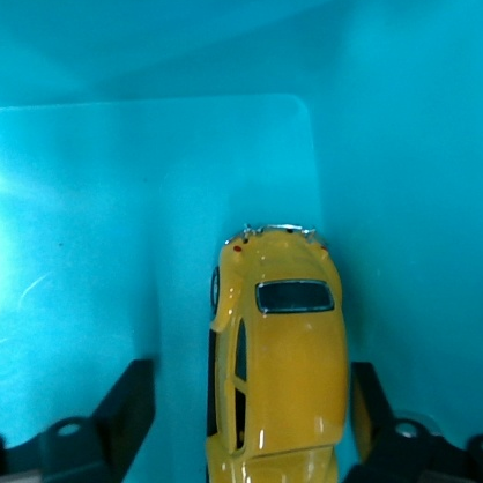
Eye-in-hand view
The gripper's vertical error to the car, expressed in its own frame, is 2.1 cm up.
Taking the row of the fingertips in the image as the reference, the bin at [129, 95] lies above it.
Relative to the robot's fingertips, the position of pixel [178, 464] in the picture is lower.
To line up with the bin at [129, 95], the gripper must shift left.
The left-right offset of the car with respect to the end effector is 1.0 cm right.
